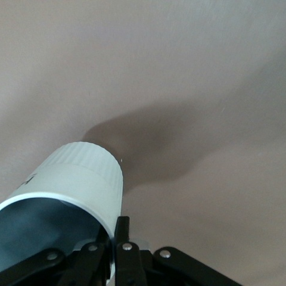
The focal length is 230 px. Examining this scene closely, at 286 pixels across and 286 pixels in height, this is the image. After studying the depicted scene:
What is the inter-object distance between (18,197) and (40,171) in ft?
0.101

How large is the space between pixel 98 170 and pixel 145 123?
8.6 cm

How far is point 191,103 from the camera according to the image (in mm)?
223

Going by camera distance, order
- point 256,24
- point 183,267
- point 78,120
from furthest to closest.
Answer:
point 78,120 > point 256,24 > point 183,267

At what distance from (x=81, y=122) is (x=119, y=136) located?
0.143 feet

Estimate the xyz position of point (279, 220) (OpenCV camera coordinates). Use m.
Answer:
(0.146, 0.083, 0.252)

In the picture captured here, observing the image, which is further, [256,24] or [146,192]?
[146,192]

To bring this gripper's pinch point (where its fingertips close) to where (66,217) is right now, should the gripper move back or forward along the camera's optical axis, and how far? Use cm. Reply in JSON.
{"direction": "forward", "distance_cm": 3.7}

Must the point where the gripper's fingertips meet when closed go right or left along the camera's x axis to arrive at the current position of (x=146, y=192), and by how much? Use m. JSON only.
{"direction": "right", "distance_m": 0.023}

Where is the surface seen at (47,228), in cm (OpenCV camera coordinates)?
(-7.7, 6.9, 18.0)

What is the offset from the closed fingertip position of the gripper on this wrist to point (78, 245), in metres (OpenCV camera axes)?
(-0.030, 0.019, 0.012)

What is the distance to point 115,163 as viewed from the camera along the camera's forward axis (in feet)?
0.691

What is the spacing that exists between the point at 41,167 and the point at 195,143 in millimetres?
147

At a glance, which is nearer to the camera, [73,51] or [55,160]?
[55,160]

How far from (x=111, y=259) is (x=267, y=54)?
203 millimetres

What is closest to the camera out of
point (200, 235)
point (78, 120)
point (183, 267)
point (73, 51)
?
point (183, 267)

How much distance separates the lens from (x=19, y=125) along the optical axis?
0.810ft

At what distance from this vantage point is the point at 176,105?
0.225 meters

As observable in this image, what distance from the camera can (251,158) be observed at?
0.234 meters

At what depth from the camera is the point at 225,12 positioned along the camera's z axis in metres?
0.195

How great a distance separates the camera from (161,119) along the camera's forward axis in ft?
0.757

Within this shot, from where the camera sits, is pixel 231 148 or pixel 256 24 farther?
pixel 231 148

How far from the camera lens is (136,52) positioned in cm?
21.4

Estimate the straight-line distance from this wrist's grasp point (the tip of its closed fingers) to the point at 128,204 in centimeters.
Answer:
10.2

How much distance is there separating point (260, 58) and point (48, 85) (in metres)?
0.201

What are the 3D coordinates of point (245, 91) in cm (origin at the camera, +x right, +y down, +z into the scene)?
(9.3, -4.6, 21.4)

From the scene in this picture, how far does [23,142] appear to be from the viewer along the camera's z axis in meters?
0.256
